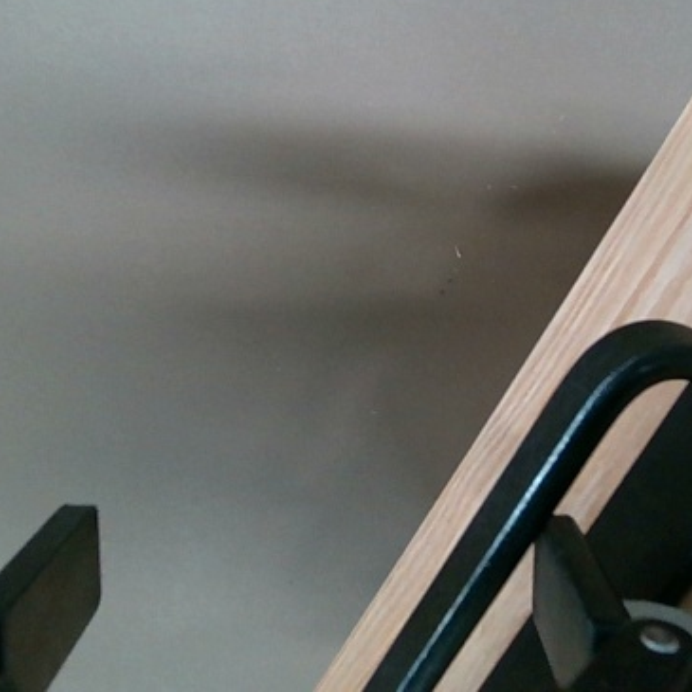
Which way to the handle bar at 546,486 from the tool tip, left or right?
Right
